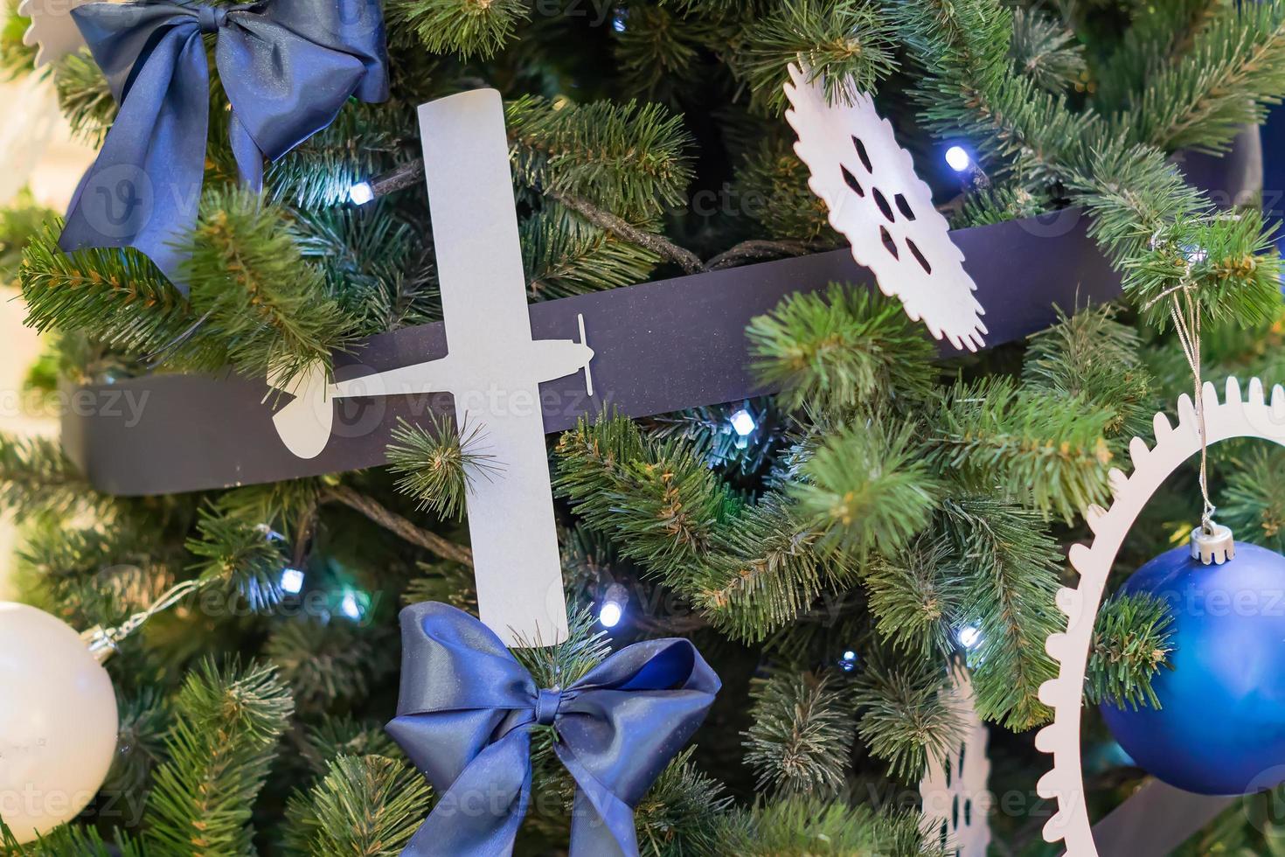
Could you tell me how far apart the silver hanging string at [133, 623] and the white gear-shaped ornament at [883, 208] really are in centimetres? Roughly is fine. Answer: 32 cm
Camera-wise, the white paper airplane ornament at [477, 372] or the silver hanging string at [133, 623], which is closer? Answer: The white paper airplane ornament
How far does the camera sit from the airplane tail in centimetres? Roughly is fine. Answer: 43 cm
What's the actual width across the airplane tail in centimetres? Roughly is fine. Answer: 2 cm
Estimate the true distance between the white paper airplane ornament at [477, 372] and the airplane tail at [305, 413]. Measure in centimetres. Roughly is fine. Answer: 6 cm
In person, which is bigger, the white paper airplane ornament at [477, 372] or the white gear-shaped ornament at [883, 208]? Answer: The white paper airplane ornament
